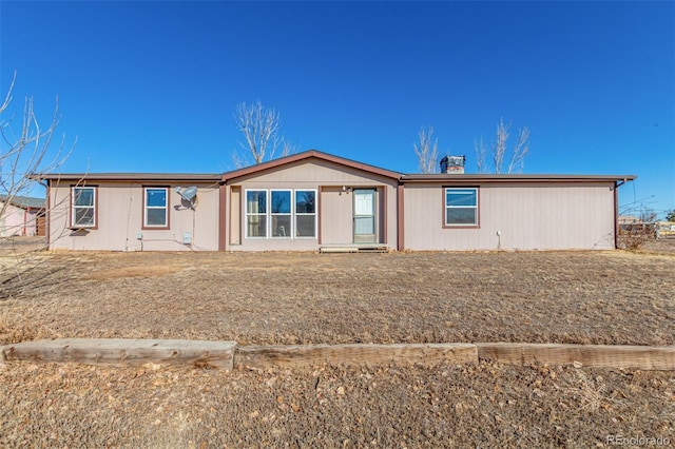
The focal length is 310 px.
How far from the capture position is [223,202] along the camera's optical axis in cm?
1014

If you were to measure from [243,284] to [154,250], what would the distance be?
259 inches

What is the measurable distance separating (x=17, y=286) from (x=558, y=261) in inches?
423

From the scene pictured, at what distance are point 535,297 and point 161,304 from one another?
4888 mm

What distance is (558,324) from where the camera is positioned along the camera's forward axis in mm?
3162

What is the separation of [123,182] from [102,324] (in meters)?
8.46

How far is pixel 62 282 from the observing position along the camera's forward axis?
17.3ft

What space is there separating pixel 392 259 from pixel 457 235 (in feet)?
11.0

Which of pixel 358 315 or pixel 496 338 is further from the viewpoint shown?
pixel 358 315

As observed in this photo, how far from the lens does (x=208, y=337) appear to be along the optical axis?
9.34 ft

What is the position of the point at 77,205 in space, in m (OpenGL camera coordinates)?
(-8.31, 0.62, -10.02)

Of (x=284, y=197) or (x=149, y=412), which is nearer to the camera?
(x=149, y=412)

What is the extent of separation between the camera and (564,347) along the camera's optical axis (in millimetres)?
2537

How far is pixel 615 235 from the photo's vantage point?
1030 centimetres

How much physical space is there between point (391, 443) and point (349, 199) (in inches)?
360

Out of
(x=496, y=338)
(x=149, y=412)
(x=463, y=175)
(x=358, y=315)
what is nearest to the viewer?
(x=149, y=412)

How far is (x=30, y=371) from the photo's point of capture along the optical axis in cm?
244

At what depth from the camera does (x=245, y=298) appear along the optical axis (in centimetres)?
422

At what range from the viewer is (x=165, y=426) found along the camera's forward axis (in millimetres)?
1887

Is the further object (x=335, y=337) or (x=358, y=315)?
(x=358, y=315)

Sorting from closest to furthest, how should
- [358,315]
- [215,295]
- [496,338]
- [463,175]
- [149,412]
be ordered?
1. [149,412]
2. [496,338]
3. [358,315]
4. [215,295]
5. [463,175]

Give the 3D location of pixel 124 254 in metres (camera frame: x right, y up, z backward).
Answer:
(-6.35, -0.90, -9.37)

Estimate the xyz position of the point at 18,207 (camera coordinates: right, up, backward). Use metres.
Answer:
(-3.44, 0.19, -3.38)
